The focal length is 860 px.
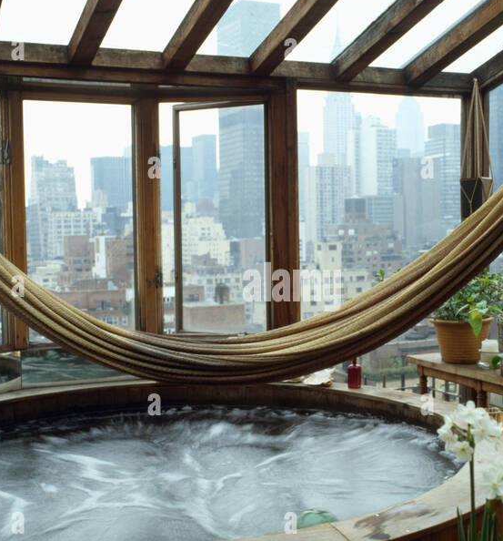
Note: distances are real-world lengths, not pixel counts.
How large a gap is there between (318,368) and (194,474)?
1064mm

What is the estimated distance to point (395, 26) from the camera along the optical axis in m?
4.48

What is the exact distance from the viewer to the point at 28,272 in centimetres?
485

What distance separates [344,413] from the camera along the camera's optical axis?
4.01 m

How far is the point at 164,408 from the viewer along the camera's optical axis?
4.42 m

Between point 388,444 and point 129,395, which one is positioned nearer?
point 388,444

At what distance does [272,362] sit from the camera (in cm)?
268

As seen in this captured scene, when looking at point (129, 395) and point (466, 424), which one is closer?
point (466, 424)

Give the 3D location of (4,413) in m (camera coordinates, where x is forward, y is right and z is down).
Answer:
(4.08, -1.17, 0.68)

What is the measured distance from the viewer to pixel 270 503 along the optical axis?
312 centimetres

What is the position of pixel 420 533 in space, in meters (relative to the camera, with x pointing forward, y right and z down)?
(2.00, 0.41, 0.63)

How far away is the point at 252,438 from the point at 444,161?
2244mm

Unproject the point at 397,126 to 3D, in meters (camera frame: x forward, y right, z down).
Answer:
(5.26, 0.89, -0.87)

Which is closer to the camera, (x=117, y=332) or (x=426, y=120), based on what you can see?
(x=117, y=332)

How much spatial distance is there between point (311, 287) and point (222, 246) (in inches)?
23.2

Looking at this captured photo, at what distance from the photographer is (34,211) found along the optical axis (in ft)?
16.2

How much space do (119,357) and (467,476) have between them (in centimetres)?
111

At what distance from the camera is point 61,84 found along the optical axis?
16.1ft

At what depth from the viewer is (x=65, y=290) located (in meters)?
5.06

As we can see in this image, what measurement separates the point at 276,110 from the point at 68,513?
2.77 metres

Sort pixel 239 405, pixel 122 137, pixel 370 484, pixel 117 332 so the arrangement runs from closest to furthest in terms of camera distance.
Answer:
pixel 117 332
pixel 370 484
pixel 239 405
pixel 122 137

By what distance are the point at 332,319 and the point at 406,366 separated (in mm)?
2190

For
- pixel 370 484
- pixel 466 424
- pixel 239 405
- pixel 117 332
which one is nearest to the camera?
pixel 466 424
